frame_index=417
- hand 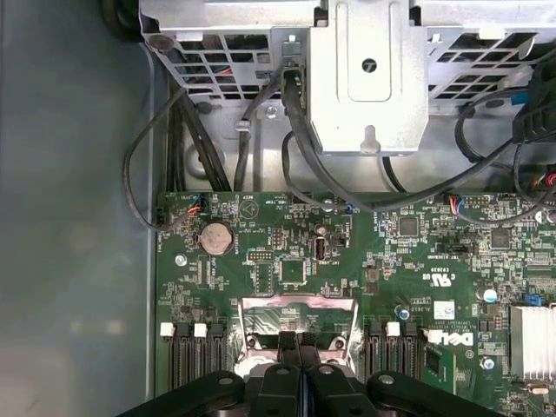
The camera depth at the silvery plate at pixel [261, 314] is 20.6 centimeters.
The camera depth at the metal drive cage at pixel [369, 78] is 14.1 centimeters.
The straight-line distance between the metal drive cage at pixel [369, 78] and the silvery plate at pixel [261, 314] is 14.1 centimeters.
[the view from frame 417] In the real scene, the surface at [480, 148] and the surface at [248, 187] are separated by 16.1 centimeters, point to point.
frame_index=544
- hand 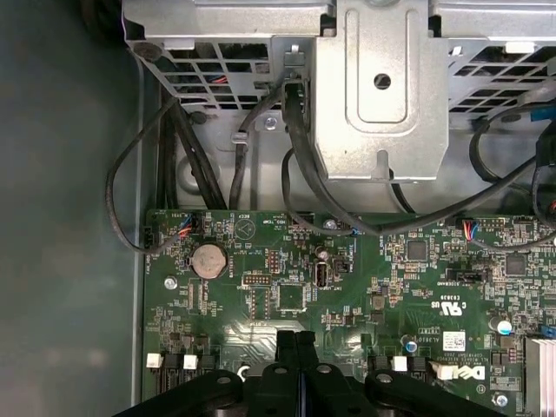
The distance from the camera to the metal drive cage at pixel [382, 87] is 12.5 centimeters.
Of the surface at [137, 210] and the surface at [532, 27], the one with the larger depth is the surface at [137, 210].
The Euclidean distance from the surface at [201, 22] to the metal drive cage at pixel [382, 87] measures 7.2 centimeters.
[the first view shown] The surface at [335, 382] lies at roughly 10.4 centimeters from the camera.
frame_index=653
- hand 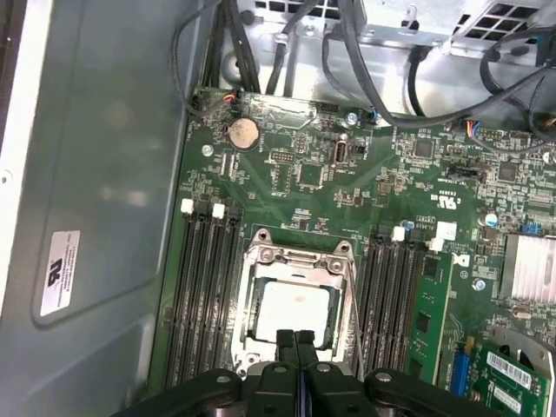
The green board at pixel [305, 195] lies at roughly 23.5 centimeters from the camera.
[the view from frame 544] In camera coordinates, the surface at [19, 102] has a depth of 11.0 centimeters.
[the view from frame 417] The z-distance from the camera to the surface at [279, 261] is 22.2 centimeters.
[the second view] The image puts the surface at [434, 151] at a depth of 12.4 centimeters.
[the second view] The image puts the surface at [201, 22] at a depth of 12.9 centimeters.
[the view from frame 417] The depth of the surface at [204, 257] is 22.3 centimeters.
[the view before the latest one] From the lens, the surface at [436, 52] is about 12.5 centimeters away.
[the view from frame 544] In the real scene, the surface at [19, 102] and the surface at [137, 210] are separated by 9.6 centimeters, point to point.
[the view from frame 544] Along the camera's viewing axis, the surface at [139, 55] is 14.1 centimeters out.
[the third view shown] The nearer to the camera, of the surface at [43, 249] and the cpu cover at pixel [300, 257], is the surface at [43, 249].
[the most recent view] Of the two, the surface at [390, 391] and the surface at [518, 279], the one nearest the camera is the surface at [390, 391].
